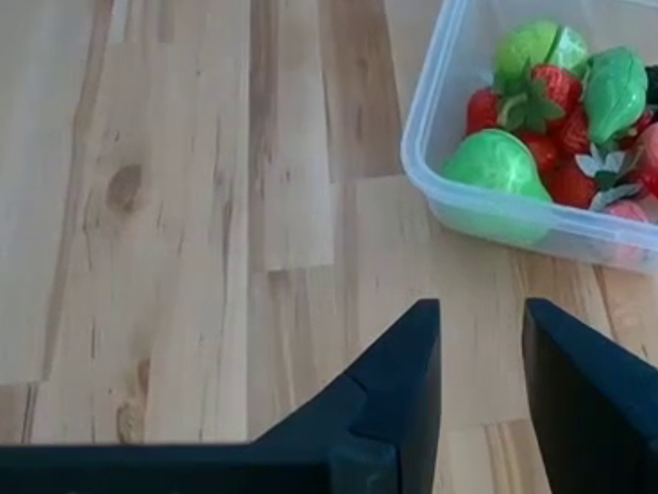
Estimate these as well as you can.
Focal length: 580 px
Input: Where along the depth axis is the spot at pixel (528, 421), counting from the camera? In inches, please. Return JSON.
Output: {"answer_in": 9.9}
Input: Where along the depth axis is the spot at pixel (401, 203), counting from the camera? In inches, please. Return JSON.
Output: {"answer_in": 12.0}
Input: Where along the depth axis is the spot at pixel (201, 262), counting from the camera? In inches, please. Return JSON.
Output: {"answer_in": 11.9}
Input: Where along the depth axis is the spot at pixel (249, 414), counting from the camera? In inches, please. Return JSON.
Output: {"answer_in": 10.5}
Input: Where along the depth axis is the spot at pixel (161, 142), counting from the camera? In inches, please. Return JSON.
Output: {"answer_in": 13.2}
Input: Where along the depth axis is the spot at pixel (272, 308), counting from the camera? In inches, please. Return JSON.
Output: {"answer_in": 11.3}
